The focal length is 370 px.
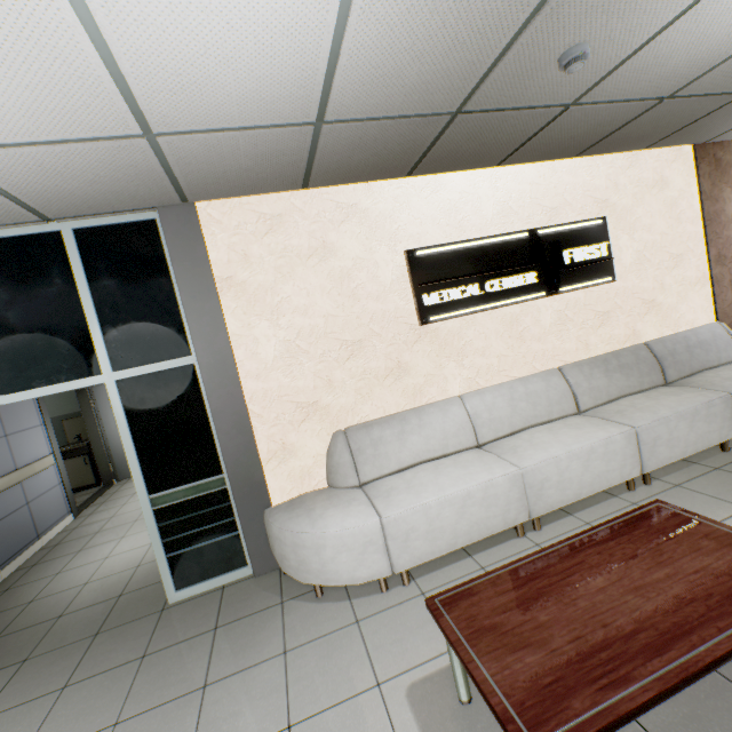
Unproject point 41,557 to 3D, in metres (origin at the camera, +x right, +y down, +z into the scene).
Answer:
(-4.20, 2.48, 4.74)

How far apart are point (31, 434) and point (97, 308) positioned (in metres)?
4.03

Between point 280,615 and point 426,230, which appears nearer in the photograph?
point 280,615

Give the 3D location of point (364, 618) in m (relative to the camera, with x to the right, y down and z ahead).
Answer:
(-0.01, 1.75, 2.54)

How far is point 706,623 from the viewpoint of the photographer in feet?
4.67

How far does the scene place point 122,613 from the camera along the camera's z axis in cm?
319

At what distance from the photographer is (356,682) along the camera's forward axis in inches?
82.0

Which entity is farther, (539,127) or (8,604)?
(8,604)

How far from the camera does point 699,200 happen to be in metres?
4.56

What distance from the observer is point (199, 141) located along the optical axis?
7.39ft

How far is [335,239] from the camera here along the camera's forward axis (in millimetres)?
3408

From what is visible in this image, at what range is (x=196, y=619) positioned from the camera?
2908 mm

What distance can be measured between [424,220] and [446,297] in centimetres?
81

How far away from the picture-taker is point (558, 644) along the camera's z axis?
1.47 meters

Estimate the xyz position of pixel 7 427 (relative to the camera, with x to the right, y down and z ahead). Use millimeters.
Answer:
(-4933, 842, 5035)

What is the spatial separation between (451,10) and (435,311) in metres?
2.25

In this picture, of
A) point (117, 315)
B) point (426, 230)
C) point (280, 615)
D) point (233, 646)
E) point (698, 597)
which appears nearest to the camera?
point (698, 597)

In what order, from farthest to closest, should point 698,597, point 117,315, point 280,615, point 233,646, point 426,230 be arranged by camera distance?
point 426,230
point 117,315
point 280,615
point 233,646
point 698,597

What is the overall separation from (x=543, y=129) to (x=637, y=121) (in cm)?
108

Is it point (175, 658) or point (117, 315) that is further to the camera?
point (117, 315)

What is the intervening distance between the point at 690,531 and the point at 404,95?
116 inches

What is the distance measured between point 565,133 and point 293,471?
3965mm

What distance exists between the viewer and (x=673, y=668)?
1.29m
